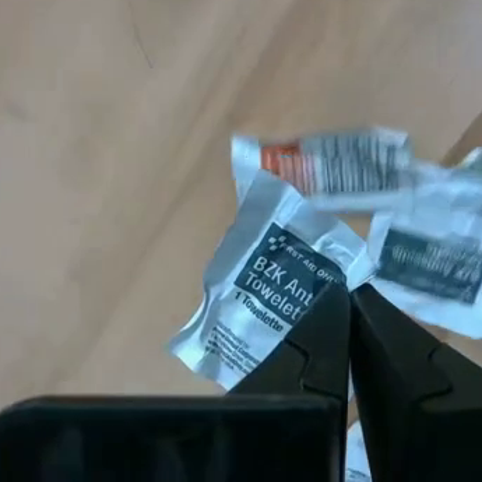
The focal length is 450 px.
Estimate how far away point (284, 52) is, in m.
0.155
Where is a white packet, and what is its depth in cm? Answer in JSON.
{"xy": [289, 250], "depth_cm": 11.1}
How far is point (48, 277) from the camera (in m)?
0.183
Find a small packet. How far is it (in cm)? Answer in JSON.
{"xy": [447, 242], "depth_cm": 15.9}
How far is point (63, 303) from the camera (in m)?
0.185
